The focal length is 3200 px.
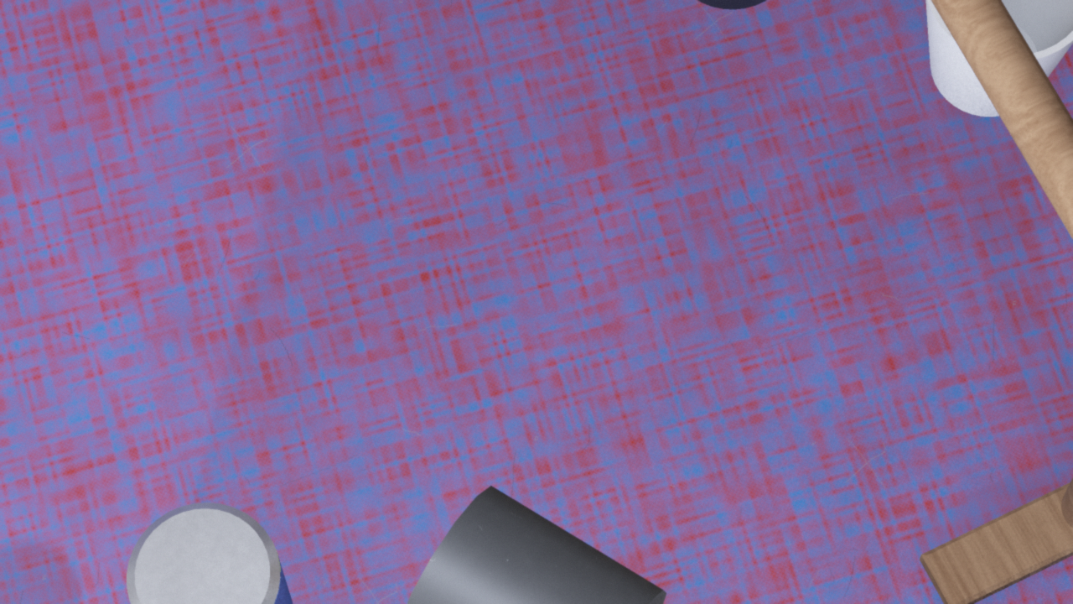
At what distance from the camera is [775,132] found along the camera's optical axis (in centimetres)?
156.9

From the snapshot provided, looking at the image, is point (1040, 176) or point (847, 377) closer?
point (1040, 176)

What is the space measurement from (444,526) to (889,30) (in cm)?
33.6

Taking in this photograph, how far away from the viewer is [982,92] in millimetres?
1412

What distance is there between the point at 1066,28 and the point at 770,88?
0.209 m

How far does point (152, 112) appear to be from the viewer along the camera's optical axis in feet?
5.172

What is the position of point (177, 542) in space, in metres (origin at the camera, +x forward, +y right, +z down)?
(1.372, -0.154, 0.103)

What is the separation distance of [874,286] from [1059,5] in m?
0.188

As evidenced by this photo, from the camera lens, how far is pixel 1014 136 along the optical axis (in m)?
1.311

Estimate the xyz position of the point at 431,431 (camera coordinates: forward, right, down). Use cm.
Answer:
(151.6, -5.0, 6.1)

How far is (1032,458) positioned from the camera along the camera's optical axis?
1509 mm

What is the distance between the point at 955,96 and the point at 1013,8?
0.170ft

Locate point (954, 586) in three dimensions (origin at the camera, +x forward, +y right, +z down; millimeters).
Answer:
(1475, 193, 131)

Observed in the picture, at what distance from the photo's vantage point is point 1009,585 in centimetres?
148.2

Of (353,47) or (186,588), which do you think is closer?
(186,588)

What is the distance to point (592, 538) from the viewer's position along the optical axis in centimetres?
149.7

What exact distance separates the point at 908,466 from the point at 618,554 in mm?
144

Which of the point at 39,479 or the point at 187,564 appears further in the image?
the point at 39,479

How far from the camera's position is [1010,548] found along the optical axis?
148.1 centimetres

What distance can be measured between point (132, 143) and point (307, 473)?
7.58 inches

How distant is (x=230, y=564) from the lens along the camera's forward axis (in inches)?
53.85
